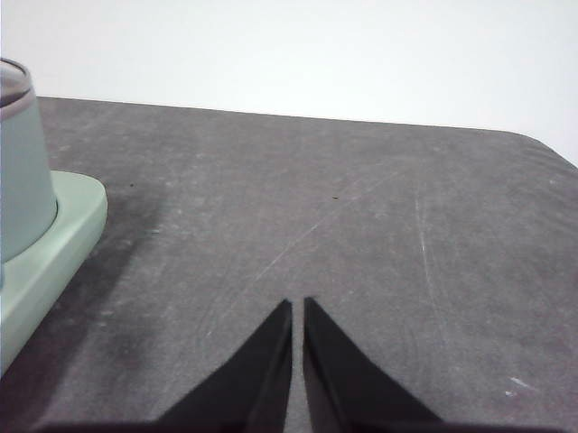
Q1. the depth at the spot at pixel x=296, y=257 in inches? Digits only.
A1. 14.4

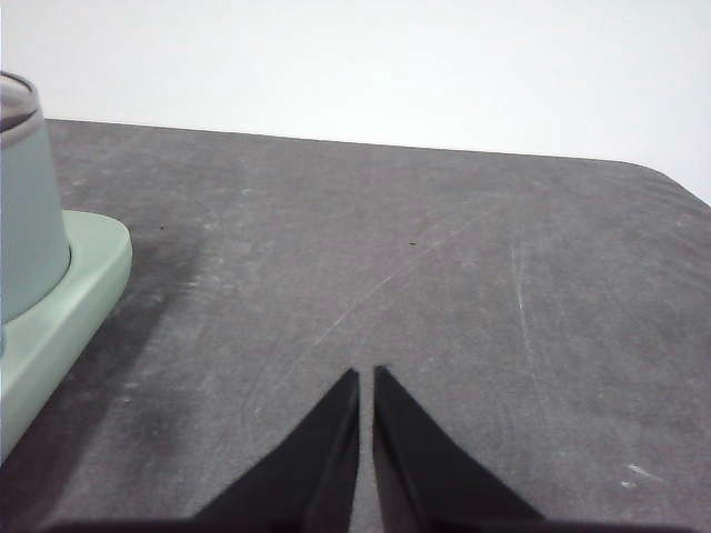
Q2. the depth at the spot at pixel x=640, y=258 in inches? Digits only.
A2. 19.1

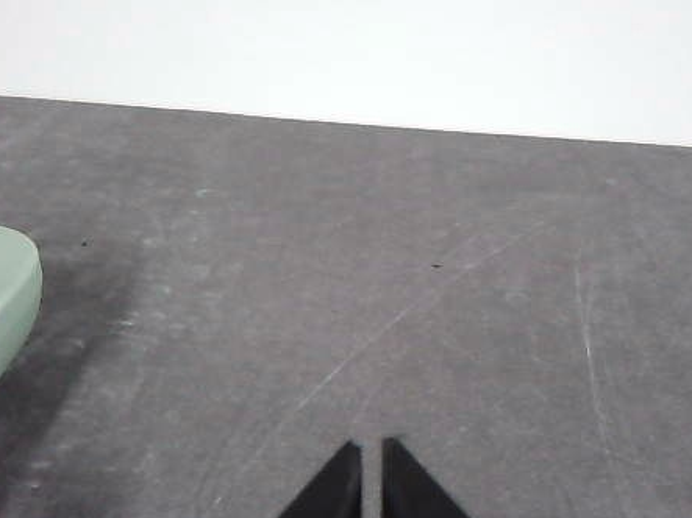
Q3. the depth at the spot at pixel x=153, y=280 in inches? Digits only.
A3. 16.8

